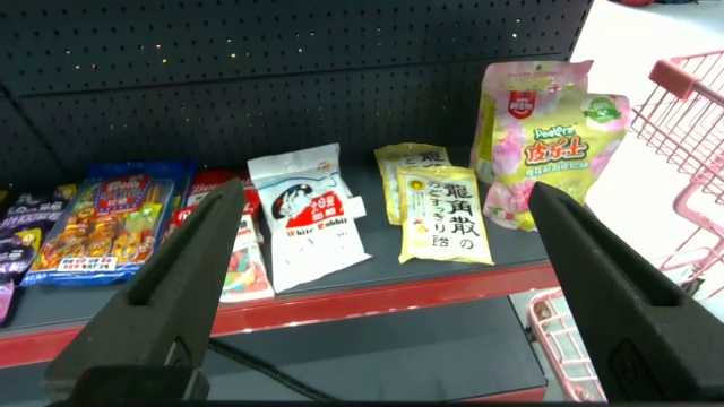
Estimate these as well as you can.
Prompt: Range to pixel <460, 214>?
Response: roughly 558 mm

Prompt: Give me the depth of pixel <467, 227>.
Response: roughly 543 mm

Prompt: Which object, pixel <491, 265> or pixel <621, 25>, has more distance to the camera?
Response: pixel <621, 25>

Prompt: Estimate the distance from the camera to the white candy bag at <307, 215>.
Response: roughly 533 mm

